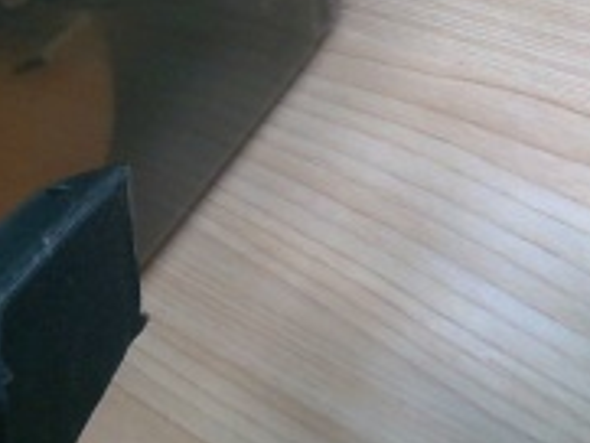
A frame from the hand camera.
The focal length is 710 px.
### Is pixel 229,304 or pixel 386,11 the nearer one? Reply in plain English.
Going with pixel 229,304.

### Work out how far pixel 11,239 is from the camera's viewpoint. Report lengths in cm. Roughly is fine. Reply in plain English.
Depth: 8 centimetres.

### Is pixel 203,333 less than 10 centimetres out from the lens?
no

### Check whether the distance from the camera to pixel 92,50 exceeds 7 centimetres.
yes

